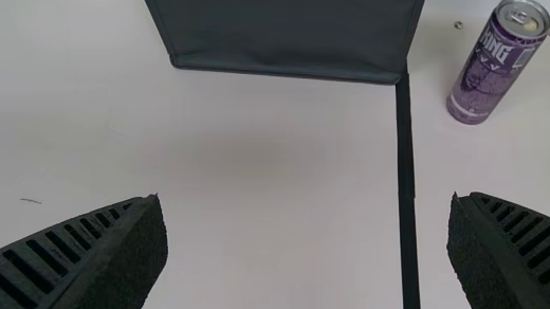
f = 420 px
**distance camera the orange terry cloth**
I can't answer that: there isn't an orange terry cloth in the photo.

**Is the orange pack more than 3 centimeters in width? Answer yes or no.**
I can't see the orange pack here.

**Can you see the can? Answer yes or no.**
yes

